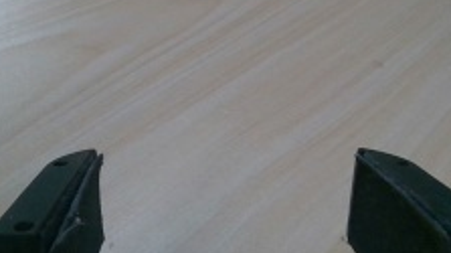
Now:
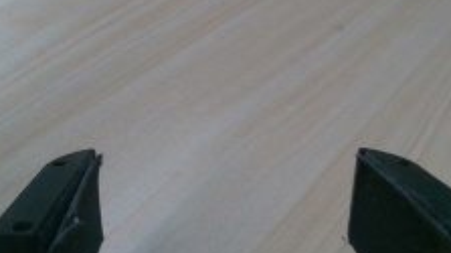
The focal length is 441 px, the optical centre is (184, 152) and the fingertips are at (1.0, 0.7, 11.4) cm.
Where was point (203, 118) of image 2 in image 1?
[253, 147]
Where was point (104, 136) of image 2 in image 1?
[159, 162]
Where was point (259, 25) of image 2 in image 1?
[303, 59]
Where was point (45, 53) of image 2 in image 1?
[105, 79]
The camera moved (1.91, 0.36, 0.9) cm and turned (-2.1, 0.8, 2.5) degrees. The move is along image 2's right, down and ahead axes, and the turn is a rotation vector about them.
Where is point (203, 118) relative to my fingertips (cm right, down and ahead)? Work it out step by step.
Same point in image 1: (253, 147)
Lens distortion: small
With the camera's turn undone = (253, 147) rotated by (2.1, -0.8, -2.5) degrees = (246, 128)
Disparity in x = 246 - 203 = 43 px
Pixels from centre = 246 - 184 = 62 px
Depth = (focal length · move right - pixels from centre · move ahead) / disparity = (441 · 1.91 - 62 · 0.9) / 43 = (842.31 - 55.8) / 43 = 786.51 / 43 = 18.3 cm
Right of the camera = (x - centre x) · depth / focal length = (203 - 184) · 18.3 / 441 = 0.8 cm
Down from the camera = (y - centre y) · depth / focal length = (118 - 152) · 18.3 / 441 = -1.4 cm
Offset = (right, down, depth) - fingertips = (0.8, -1.4, 18.3) - (1.0, 0.7, 11.4) = (-0.2, -2.1, 6.9) cm
Between the fingers? no
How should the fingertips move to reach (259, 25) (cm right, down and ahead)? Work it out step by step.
Same point in image 1: (303, 59)
Lens distortion: small
With the camera's turn undone = (303, 59) rotated by (2.1, -0.8, -2.5) degrees = (293, 37)
Disparity in x = 293 - 259 = 34 px
Pixels from centre = 293 - 184 = 109 px
Depth = (focal length · move right - pixels from centre · move ahead) / disparity = (441 · 1.91 - 109 · 0.9) / 34 = (842.31 - 98.1) / 34 = 744.21 / 34 = 21.9 cm
Right of the camera = (x - centre x) · depth / focal length = (259 - 184) · 21.9 / 441 = 3.7 cm
Down from the camera = (y - centre y) · depth / focal length = (25 - 152) · 21.9 / 441 = -6.3 cm
Offset = (right, down, depth) - fingertips = (3.7, -6.3, 21.9) - (1.0, 0.7, 11.4) = (2.7, -7.0, 10.5) cm
Between the fingers? no
